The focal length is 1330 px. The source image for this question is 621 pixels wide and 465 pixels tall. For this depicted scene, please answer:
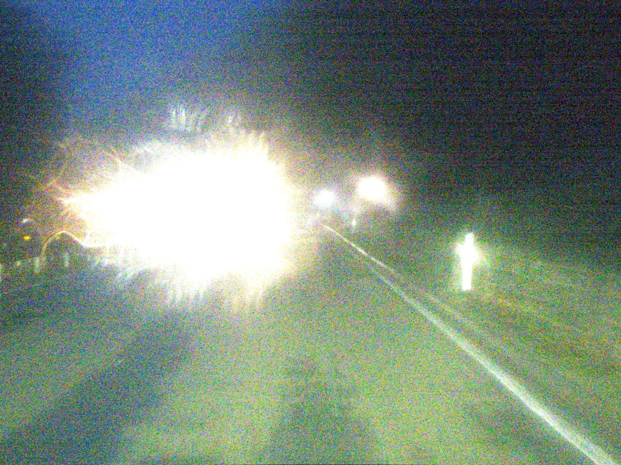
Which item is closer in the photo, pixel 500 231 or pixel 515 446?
pixel 515 446

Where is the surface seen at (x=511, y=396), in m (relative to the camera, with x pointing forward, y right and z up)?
(10.73, 1.62, -1.31)

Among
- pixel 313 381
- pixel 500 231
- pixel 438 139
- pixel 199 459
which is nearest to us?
pixel 199 459

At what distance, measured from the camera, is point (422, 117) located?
5995cm

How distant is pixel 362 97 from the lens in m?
60.0

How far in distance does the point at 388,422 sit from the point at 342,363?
11.7 ft

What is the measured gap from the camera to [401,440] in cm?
873

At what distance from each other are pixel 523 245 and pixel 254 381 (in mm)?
8065

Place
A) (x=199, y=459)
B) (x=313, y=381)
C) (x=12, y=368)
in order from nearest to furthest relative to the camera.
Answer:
(x=199, y=459)
(x=313, y=381)
(x=12, y=368)

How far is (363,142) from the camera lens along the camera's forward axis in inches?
2371

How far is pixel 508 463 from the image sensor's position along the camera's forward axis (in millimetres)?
8026

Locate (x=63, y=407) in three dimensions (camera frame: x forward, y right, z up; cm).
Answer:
(999, -185, -130)

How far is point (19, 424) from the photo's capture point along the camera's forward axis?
943cm

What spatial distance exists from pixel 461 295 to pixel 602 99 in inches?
267

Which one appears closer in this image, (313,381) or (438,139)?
(313,381)

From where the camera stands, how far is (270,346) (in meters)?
14.5

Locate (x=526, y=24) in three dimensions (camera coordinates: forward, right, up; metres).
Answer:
(32.28, 5.26, 5.04)

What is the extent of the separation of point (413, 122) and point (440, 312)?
137ft

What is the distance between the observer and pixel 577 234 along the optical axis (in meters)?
15.6

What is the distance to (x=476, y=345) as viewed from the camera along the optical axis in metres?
14.8

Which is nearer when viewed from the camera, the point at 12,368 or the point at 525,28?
the point at 12,368

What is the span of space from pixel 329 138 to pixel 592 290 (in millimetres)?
46613

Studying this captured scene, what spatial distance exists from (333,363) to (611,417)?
416cm
